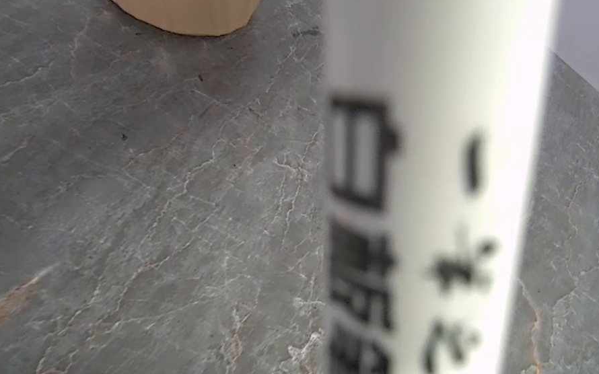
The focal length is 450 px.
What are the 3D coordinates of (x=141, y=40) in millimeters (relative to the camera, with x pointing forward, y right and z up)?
(315, -94, 83)

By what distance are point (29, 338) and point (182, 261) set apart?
67 millimetres

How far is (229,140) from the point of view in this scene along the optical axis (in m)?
0.287

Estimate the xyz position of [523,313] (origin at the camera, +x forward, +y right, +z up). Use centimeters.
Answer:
(26.7, 14.5, -7.6)

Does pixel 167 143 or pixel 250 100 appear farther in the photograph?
pixel 250 100

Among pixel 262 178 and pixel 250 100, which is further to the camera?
pixel 250 100

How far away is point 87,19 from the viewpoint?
0.312m

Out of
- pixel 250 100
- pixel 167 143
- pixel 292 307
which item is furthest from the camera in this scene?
pixel 250 100

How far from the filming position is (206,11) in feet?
1.015

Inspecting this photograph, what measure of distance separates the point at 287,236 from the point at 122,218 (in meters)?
0.082

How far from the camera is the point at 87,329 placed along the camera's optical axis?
204mm

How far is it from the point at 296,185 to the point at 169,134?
7.6cm

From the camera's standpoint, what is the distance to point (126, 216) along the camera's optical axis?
24.0 cm

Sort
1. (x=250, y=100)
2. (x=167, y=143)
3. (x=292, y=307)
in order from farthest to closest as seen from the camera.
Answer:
(x=250, y=100)
(x=167, y=143)
(x=292, y=307)

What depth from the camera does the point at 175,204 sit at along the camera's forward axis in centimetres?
25.1

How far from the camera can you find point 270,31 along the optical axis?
35.7cm

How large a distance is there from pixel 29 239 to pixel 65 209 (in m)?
0.020

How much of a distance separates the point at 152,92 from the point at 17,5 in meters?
0.088

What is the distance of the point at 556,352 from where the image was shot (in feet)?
0.839

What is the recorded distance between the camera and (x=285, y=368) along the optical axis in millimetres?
212

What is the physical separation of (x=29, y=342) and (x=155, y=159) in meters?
0.104

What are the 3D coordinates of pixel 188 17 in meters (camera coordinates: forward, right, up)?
(0.311, -0.065, 0.096)
